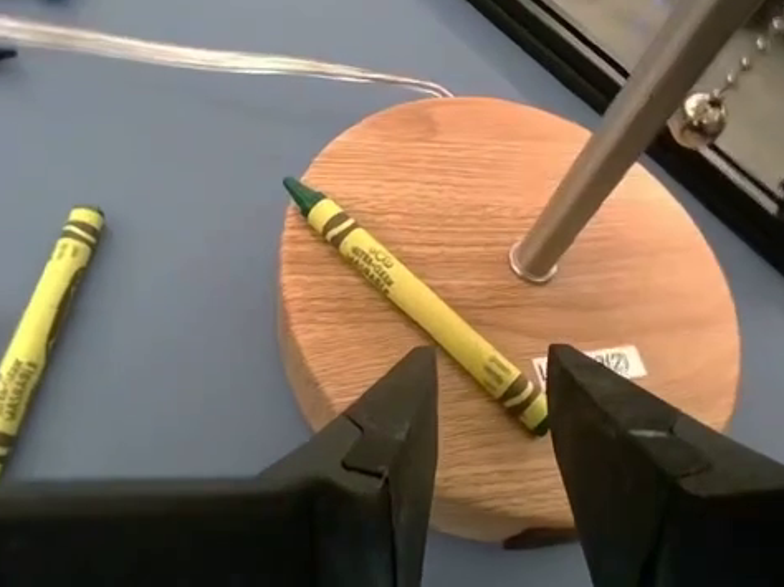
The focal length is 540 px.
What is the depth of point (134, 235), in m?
0.16
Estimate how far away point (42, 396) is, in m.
0.13
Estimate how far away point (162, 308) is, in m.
0.15
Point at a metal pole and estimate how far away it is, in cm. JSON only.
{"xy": [538, 253], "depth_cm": 14.2}
